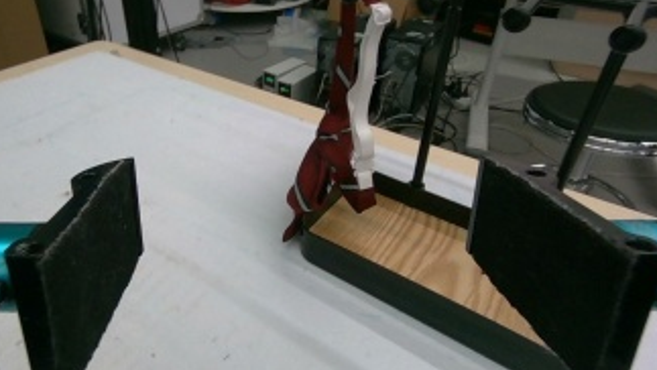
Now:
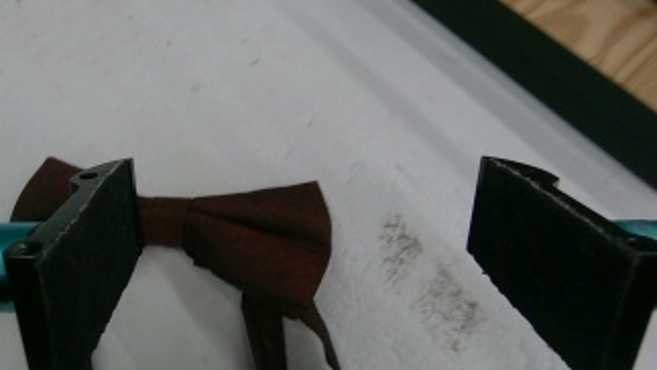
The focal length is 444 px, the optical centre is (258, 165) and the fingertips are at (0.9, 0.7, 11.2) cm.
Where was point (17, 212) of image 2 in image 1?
out of view
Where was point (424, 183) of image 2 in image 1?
out of view
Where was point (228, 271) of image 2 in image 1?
out of view
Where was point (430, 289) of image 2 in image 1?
out of view
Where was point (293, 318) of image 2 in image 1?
out of view
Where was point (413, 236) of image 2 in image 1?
out of view
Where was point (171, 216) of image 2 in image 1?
out of view
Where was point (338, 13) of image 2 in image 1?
[282, 297]
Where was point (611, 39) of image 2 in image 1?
[478, 275]
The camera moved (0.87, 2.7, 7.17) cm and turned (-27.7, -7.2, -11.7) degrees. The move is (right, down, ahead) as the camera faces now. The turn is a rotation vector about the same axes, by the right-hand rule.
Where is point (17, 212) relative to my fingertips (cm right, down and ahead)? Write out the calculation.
Match in image 1: out of view, so can't triangulate
Depth ≈ 17.0 cm
Right of the camera = (x - centre x) × depth / focal length = (17 - 258) × 17.0 / 444 = -9.2 cm
Down from the camera = (y - centre y) × depth / focal length = (212 - 165) × 17.0 / 444 = 1.8 cm
Offset = (right, down, depth) - fingertips = (-9.2, 1.8, 17.0) - (0.9, 0.7, 11.2) = (-10.1, 1.1, 5.8) cm
Between the fingers? no
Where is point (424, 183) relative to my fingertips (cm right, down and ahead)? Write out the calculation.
Match in image 1: out of view, so can't triangulate
Depth ≈ 18.9 cm
Right of the camera = (x - centre x) × depth / focal length = (424 - 258) × 18.9 / 444 = 7.1 cm
Down from the camera = (y - centre y) × depth / focal length = (183 - 165) × 18.9 / 444 = 0.8 cm
Offset = (right, down, depth) - fingertips = (7.1, 0.8, 18.9) - (0.9, 0.7, 11.2) = (6.2, 0.1, 7.7) cm
Between the fingers? no
